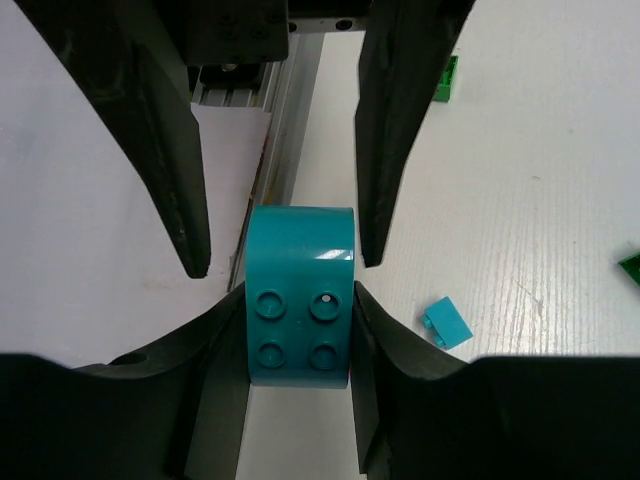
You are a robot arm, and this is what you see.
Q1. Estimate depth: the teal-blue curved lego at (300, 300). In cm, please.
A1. about 11.4 centimetres

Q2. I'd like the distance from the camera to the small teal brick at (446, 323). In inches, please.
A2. about 10.5 inches

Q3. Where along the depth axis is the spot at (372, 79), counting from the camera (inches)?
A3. about 4.1 inches

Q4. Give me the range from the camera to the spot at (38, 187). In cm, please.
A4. about 44.4 centimetres

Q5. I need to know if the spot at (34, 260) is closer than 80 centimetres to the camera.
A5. yes

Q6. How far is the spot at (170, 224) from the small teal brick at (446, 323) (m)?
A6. about 0.209 metres

